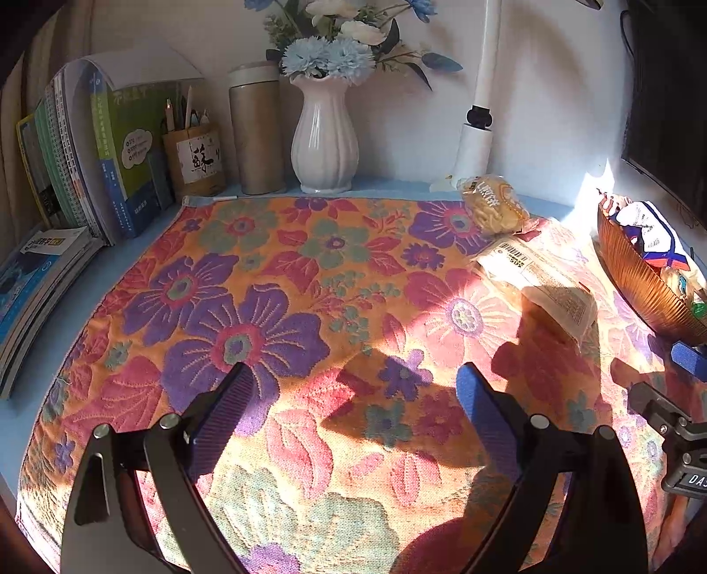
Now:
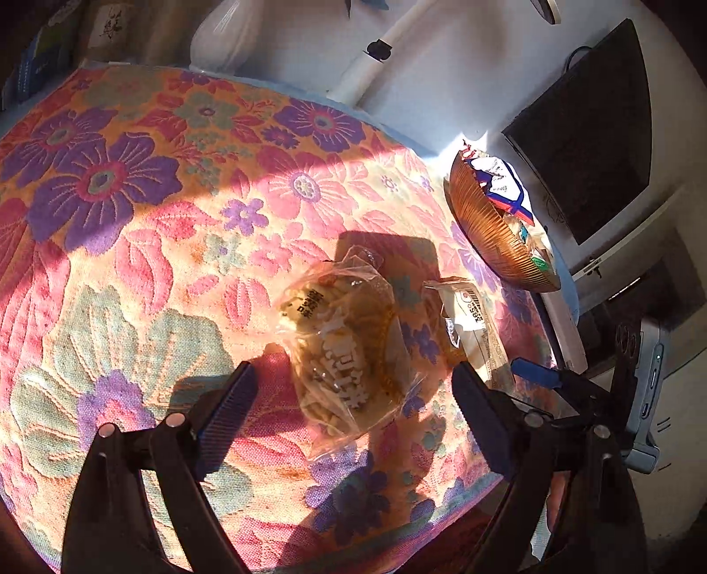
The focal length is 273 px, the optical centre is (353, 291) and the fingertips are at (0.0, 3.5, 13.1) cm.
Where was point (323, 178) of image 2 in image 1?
[481, 298]
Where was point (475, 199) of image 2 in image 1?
[632, 265]
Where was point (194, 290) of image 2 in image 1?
[357, 471]
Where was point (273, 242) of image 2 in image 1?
[440, 402]
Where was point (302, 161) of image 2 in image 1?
[454, 282]
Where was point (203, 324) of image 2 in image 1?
[367, 505]
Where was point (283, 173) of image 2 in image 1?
[438, 306]
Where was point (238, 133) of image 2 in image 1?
[377, 264]
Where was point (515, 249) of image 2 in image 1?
[678, 309]
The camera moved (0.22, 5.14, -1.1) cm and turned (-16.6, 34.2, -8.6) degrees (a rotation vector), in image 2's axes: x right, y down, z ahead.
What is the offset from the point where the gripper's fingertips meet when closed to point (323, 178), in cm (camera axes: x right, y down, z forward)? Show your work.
In image 1: (481, 298)
Lens distortion: too large to triangulate
Depth by eye ≈ 23.9 cm
Right of the camera ≈ -2.9 cm
Down from the camera ≈ -10.6 cm
From the fingertips = (right, down, depth) - fingertips = (-2.9, -10.6, 23.9) - (0.0, 3.5, 13.1) = (-2.9, -14.1, 10.8) cm
Between the fingers? no
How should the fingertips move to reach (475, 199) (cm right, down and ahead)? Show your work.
In image 1: (632, 265)
Lens distortion: too large to triangulate
Depth by eye ≈ 29.6 cm
Right of the camera ≈ 14.8 cm
Down from the camera ≈ -11.2 cm
From the fingertips = (right, down, depth) - fingertips = (14.8, -11.2, 29.6) - (0.0, 3.5, 13.1) = (14.8, -14.7, 16.5) cm
Between the fingers? no
